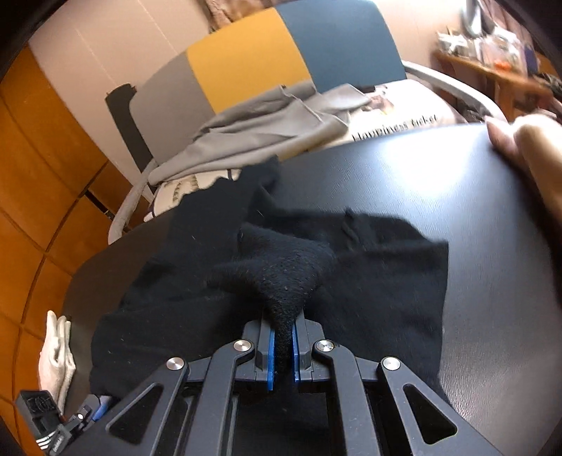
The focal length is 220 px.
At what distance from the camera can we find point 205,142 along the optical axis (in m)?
0.62

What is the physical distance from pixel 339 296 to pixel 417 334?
0.211ft

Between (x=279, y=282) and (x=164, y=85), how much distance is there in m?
0.96

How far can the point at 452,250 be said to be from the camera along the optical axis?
14.7 centimetres

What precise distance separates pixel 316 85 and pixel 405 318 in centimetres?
77.6

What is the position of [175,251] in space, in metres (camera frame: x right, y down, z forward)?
(-0.138, 0.008, 0.263)

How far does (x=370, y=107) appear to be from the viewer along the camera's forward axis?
1.545ft

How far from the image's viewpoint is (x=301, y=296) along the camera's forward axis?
111 millimetres

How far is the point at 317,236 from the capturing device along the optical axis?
0.635 ft

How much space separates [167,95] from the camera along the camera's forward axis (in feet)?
2.06

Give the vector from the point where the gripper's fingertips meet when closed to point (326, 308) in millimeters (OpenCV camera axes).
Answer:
(32, 8, 19)

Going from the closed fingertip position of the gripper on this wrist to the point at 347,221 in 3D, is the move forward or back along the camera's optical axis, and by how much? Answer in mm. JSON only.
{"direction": "forward", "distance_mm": 59}

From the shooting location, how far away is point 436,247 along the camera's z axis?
0.14m

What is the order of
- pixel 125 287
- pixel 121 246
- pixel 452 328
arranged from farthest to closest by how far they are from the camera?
pixel 121 246 > pixel 125 287 > pixel 452 328

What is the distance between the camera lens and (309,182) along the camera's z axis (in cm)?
26.6

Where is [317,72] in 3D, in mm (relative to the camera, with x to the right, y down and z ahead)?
(130, -605, 563)

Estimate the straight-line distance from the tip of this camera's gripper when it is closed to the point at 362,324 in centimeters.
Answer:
5.7

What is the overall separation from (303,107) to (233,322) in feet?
2.12

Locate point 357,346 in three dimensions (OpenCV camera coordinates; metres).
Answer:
(0.051, 0.066, 0.124)

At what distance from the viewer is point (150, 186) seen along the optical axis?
0.78 meters

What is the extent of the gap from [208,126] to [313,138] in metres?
0.42

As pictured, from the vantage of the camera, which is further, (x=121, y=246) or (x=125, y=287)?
(x=121, y=246)

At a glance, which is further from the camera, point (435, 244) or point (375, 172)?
point (375, 172)

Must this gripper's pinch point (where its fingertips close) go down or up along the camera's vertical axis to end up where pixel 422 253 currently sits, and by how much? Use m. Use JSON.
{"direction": "up", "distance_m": 0.030}

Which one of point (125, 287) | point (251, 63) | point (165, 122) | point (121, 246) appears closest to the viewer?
point (125, 287)

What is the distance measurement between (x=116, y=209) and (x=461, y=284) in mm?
1457
